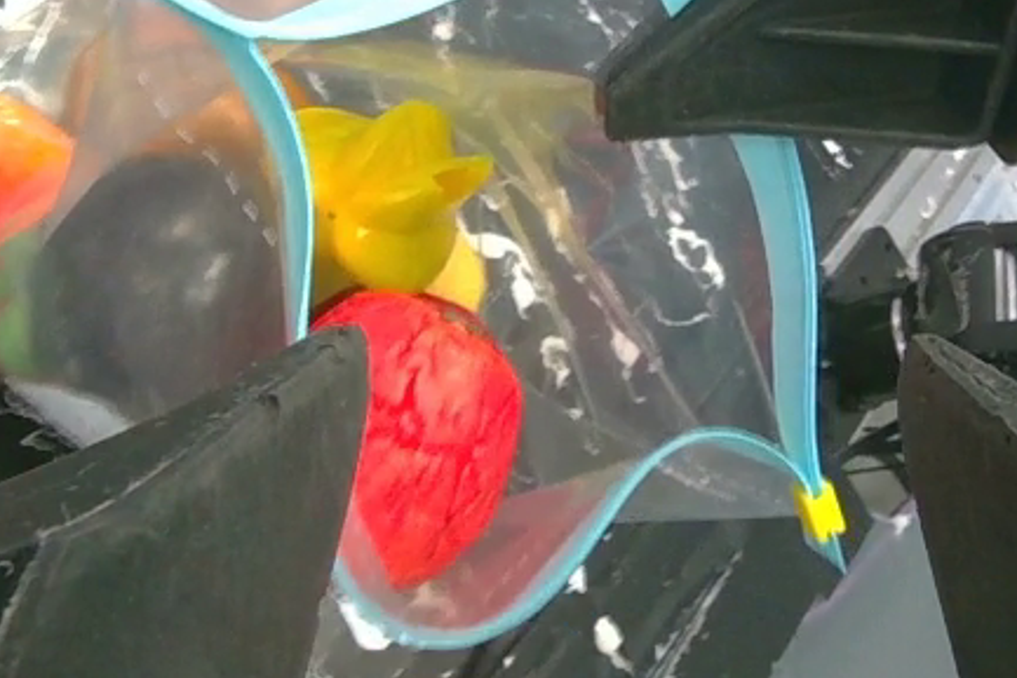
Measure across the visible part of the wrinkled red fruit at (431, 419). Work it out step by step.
Real size ≈ 6.1 cm
Edges: (403, 294), (461, 553)
Size in the image = sqrt((461 - 403)^2 + (553 - 294)^2) = 265 px
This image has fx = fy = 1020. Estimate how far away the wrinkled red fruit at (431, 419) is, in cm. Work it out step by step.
Depth = focal length * real size / size in the image = 1020 * 6.1 / 265 = 23.5 cm
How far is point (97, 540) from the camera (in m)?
0.076
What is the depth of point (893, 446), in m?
0.601
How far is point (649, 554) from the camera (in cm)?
47.5
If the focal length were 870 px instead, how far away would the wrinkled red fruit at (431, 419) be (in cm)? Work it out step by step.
Depth = focal length * real size / size in the image = 870 * 6.1 / 265 = 20.0 cm
